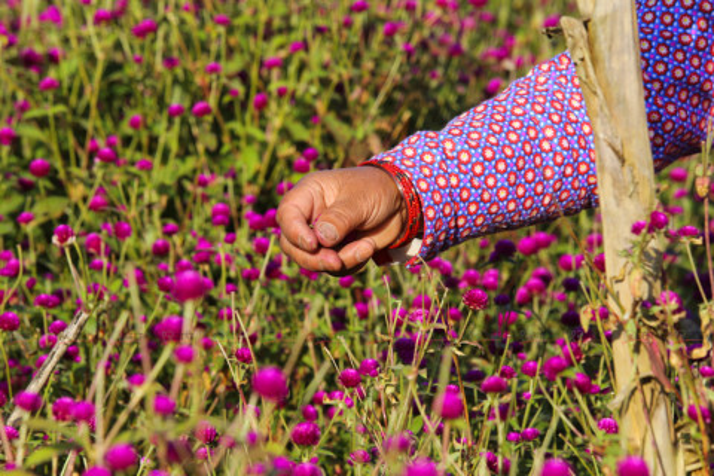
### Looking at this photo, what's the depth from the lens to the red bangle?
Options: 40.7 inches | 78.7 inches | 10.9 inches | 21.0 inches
40.7 inches

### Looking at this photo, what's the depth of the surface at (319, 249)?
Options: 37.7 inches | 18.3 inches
37.7 inches

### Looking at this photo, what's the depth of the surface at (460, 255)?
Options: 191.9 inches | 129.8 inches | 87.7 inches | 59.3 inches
59.3 inches

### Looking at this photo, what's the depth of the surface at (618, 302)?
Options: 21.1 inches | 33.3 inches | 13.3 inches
33.3 inches

